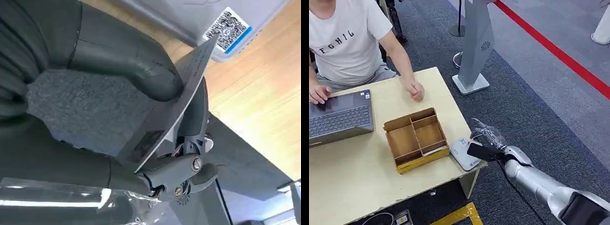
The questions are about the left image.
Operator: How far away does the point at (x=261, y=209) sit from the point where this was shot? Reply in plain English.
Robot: From where the picture was taken, the point at (x=261, y=209) is about 391 cm away.
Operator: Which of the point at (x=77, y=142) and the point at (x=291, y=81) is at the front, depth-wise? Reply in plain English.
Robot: Between the point at (x=77, y=142) and the point at (x=291, y=81), the one closer to the camera is the point at (x=291, y=81).
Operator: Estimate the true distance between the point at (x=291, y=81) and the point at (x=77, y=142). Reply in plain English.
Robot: The point at (x=291, y=81) and the point at (x=77, y=142) sit about 139 cm from each other.
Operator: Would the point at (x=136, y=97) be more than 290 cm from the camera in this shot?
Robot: no
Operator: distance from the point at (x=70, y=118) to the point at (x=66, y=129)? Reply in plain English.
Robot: The Euclidean distance from the point at (x=70, y=118) to the point at (x=66, y=129) measures 11 cm.
